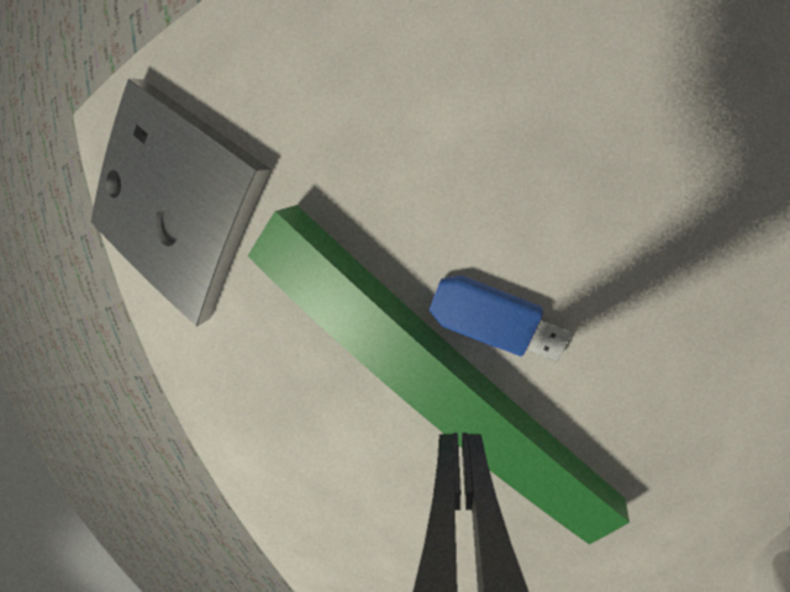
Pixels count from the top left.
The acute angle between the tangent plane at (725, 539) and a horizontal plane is 0 degrees.
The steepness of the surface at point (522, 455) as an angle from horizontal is 0 degrees.
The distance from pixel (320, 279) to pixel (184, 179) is 74 mm.
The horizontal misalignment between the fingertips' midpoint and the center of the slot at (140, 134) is 172 mm.
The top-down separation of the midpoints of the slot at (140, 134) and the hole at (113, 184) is 32 mm.
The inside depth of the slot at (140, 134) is 6 mm.
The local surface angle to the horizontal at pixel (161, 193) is 0 degrees.
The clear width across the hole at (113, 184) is 14 mm.
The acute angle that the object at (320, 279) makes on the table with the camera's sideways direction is 39 degrees.
